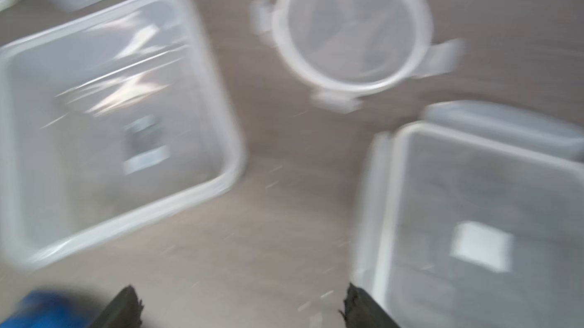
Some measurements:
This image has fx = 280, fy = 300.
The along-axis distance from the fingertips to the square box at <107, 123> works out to 20.5 cm.
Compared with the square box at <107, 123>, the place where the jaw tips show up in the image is lower.
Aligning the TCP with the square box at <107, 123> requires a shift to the left.
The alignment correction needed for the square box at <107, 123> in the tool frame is 15.6 cm to the left and 2.7 cm down.
